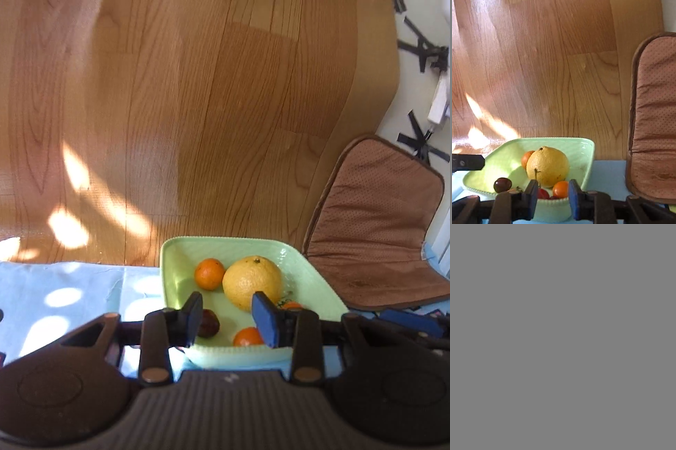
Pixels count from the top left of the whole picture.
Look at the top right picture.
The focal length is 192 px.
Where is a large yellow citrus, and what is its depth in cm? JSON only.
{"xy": [548, 165], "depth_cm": 27.2}
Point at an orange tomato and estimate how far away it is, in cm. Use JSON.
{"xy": [560, 189], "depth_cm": 23.7}
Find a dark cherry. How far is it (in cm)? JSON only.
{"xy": [502, 184], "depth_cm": 28.1}
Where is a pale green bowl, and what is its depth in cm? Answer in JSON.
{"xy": [582, 151], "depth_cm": 32.8}
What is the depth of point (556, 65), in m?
0.336
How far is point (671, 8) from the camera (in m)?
0.227
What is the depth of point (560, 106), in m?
0.386
